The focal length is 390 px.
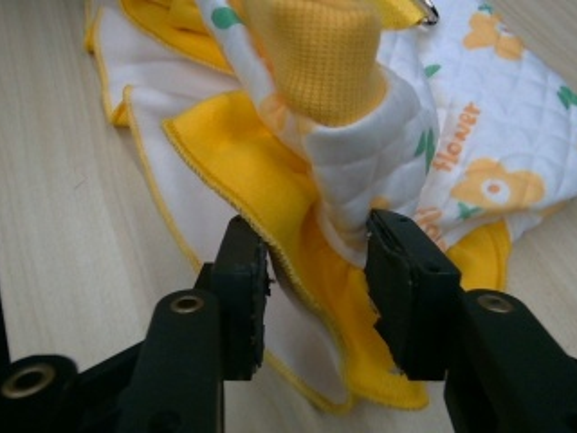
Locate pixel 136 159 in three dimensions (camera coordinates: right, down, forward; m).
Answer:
(-0.064, -0.024, 0.164)

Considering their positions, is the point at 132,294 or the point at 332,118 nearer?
the point at 332,118

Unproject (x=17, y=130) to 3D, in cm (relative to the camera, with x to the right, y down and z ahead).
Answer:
(-11.9, -3.7, 16.9)

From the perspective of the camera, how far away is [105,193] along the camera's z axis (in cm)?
15.7

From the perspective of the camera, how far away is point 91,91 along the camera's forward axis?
0.587 ft

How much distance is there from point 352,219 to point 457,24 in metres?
0.116

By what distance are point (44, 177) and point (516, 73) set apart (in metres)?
0.194

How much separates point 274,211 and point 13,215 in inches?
4.76

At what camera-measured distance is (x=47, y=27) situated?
19.6 centimetres

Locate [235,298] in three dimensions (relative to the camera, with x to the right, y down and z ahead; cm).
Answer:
(-1.0, 1.5, 7.2)

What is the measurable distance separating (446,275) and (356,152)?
31mm

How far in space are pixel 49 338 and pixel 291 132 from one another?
113mm

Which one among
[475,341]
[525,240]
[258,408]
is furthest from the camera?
[525,240]

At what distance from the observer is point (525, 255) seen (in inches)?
5.95

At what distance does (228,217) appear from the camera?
0.473 ft

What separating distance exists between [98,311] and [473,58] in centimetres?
17.1

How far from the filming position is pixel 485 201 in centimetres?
13.3

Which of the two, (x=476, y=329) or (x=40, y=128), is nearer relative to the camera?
(x=476, y=329)

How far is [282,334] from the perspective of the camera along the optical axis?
0.135 meters

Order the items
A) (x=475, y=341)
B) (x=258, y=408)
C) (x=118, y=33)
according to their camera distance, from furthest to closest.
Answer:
(x=118, y=33) → (x=258, y=408) → (x=475, y=341)

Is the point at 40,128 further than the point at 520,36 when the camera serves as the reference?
No

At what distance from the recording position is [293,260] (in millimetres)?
95

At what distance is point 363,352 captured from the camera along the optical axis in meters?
0.109
